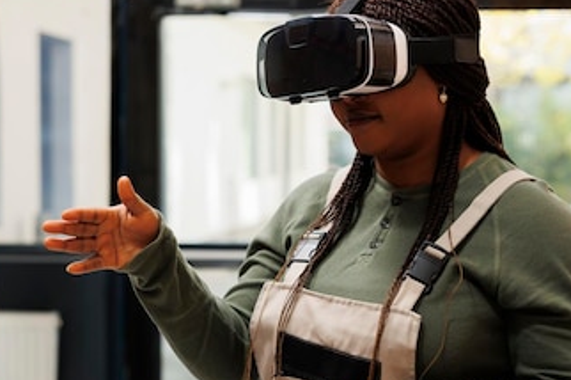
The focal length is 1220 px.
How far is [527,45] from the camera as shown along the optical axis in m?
3.62

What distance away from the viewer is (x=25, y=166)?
383 centimetres

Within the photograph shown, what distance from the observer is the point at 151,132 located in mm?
3791

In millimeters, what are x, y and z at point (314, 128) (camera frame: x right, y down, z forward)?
(91, -190, 3767)

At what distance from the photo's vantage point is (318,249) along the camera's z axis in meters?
1.72

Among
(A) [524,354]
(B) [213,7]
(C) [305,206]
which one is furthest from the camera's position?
(B) [213,7]

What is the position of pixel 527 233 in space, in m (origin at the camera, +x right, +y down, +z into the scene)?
(0.30, 0.05, 1.52)

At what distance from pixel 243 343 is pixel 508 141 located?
2055 mm

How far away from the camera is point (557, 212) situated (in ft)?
5.03

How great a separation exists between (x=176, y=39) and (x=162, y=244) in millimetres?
2193

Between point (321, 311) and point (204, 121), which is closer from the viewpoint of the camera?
point (321, 311)

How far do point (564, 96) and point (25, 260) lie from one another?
173 centimetres

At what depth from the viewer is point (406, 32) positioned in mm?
1589

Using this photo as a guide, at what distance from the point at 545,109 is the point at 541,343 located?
2.26 meters

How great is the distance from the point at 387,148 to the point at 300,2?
215 cm

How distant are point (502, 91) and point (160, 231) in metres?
2.18

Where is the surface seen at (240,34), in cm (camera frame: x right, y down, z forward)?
(-14, -48, 375)

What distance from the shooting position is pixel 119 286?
3.79 meters

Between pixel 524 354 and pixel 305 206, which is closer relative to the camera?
pixel 524 354

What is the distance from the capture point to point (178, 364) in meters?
3.82

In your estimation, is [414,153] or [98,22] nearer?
[414,153]

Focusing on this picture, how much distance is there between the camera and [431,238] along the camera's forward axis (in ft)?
5.22

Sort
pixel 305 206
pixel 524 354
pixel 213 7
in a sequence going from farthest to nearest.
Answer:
pixel 213 7
pixel 305 206
pixel 524 354
